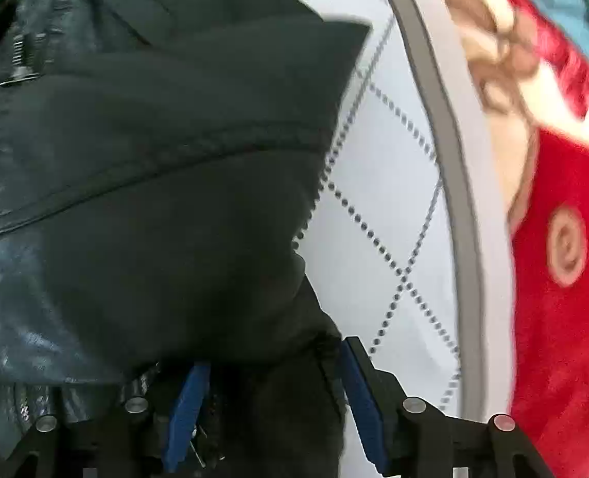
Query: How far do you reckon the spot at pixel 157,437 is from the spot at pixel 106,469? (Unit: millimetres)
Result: 16 millimetres.
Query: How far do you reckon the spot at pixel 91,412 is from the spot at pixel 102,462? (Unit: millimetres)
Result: 50 millimetres.
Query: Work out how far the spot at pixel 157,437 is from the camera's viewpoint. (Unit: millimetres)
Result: 56 millimetres.
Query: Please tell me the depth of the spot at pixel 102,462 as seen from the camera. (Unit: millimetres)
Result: 42 millimetres.
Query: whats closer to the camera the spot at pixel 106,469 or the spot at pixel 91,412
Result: The spot at pixel 106,469.
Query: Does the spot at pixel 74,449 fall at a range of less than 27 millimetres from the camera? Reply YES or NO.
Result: NO.
